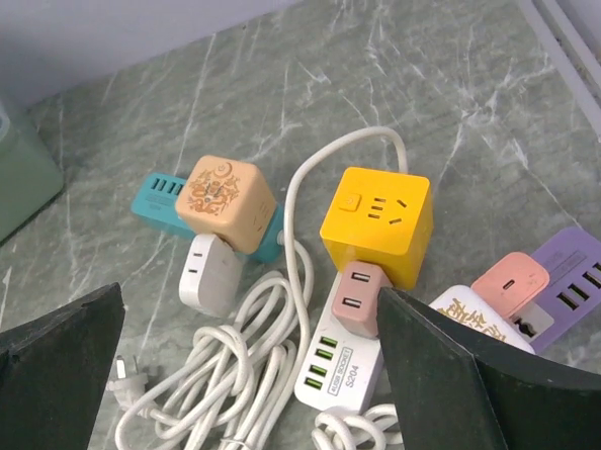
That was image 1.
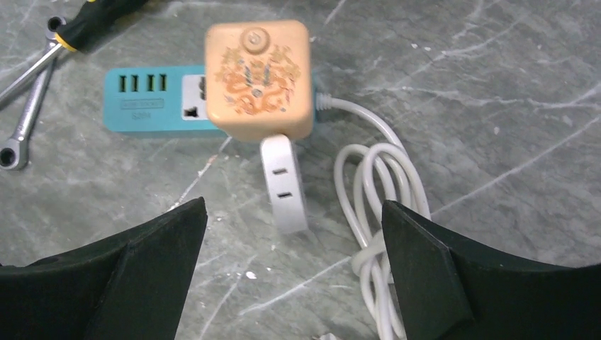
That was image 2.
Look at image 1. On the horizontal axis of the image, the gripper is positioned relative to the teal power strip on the right.
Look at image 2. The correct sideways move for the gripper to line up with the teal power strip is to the left.
